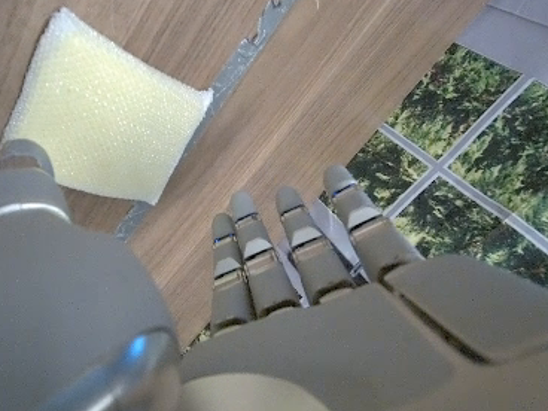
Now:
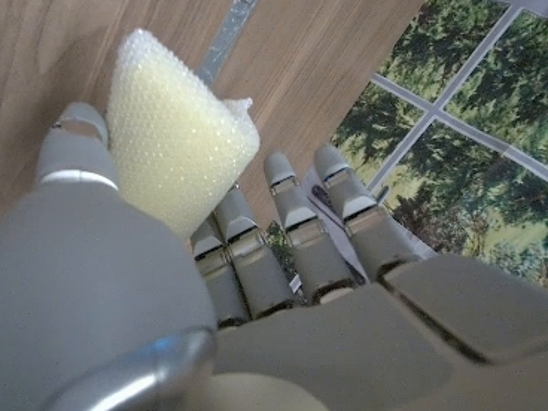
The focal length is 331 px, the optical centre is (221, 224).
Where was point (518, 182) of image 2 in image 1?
[518, 251]
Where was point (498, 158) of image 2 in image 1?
[499, 224]
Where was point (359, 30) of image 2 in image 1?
[369, 81]
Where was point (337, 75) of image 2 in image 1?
[343, 121]
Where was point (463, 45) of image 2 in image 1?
[473, 107]
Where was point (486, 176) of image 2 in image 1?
[486, 241]
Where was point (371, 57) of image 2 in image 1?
[380, 106]
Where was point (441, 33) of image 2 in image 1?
[451, 93]
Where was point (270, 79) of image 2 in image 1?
[274, 119]
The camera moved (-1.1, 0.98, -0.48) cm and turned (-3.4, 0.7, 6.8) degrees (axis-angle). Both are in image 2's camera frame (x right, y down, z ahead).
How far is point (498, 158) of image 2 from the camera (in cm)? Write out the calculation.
Match in image 1: (499, 224)
Lens distortion: small, but non-square pixels can throw off triangulation
Depth ≈ 33.7 cm
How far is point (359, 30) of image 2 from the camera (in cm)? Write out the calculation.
Match in image 1: (369, 81)
Lens distortion: small, but non-square pixels can throw off triangulation
Depth ≈ 32.9 cm
